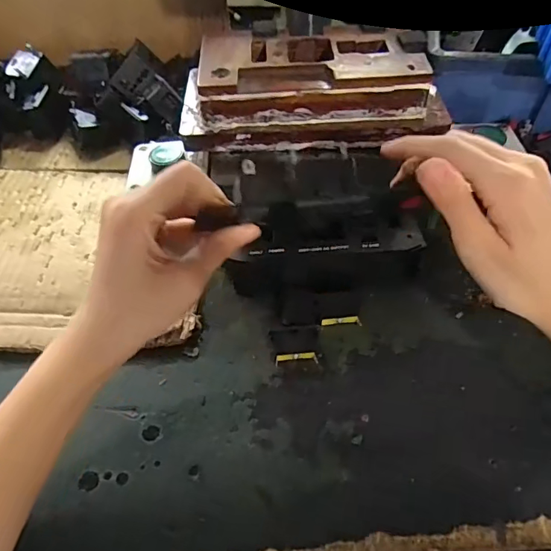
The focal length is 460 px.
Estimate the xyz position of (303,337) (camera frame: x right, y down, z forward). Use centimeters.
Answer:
(2.0, 4.6, 33.3)

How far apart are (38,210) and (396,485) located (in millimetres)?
375

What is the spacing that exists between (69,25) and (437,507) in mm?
558

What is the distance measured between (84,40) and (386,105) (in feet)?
1.161

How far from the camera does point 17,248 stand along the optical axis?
0.392 meters

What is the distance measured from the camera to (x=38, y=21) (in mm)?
492

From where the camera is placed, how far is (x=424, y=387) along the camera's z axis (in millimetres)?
317

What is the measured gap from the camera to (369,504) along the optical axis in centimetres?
27.2

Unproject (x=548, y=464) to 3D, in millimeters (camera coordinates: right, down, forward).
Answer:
(168, 116, 280)

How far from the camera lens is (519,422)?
0.296 m

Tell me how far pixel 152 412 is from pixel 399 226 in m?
0.226

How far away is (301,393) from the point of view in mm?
317

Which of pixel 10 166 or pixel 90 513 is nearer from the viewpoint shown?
pixel 90 513

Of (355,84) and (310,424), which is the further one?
(355,84)

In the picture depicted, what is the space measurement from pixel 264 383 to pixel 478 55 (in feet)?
1.078

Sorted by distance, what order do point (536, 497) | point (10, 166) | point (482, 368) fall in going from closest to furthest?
point (536, 497) < point (482, 368) < point (10, 166)

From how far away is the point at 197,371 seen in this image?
1.081 ft

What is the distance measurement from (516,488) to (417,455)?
0.193 feet

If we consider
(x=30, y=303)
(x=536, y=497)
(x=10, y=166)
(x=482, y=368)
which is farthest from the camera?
(x=10, y=166)

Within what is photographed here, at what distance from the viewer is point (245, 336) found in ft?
1.139

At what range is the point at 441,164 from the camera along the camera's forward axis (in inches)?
8.65

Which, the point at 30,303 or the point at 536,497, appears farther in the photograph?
the point at 30,303

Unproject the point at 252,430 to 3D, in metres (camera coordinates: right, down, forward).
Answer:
(-0.015, 0.103, 0.301)
